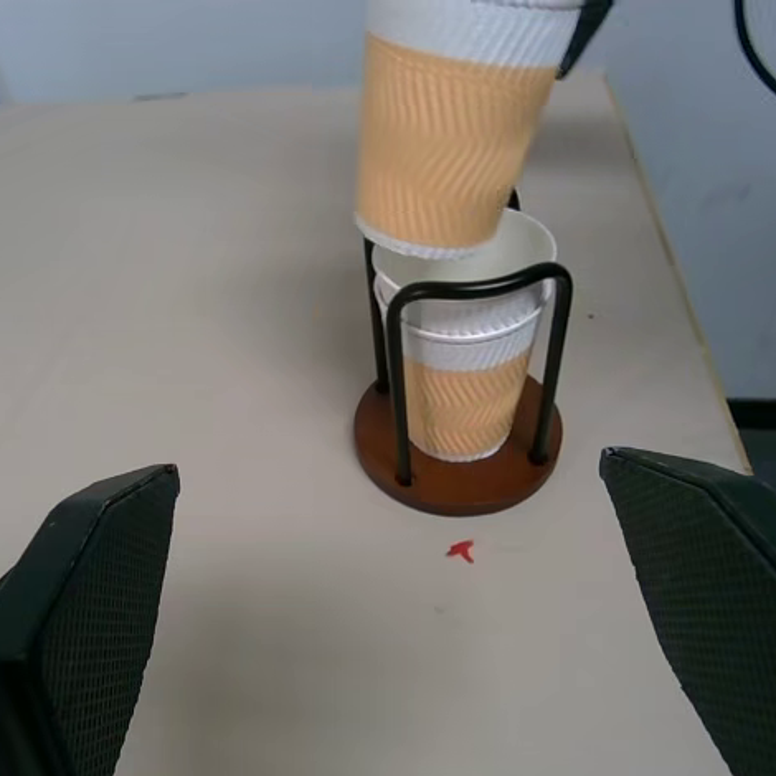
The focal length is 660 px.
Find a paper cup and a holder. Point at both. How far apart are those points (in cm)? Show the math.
Paper cup: at (456, 70), depth ≈ 19.1 cm
Holder: at (489, 486), depth ≈ 28.9 cm
Gap in the image plane ≈ 14.1 cm
Depth gap = 28.9 - 19.1 = 9.8 cm
Distance = √(gap in the image plane² + depth gap²) = √(14.1² + 9.8²) = 17.2 cm
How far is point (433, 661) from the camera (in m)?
0.248
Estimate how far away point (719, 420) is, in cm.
31.2
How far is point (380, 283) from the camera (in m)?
0.264
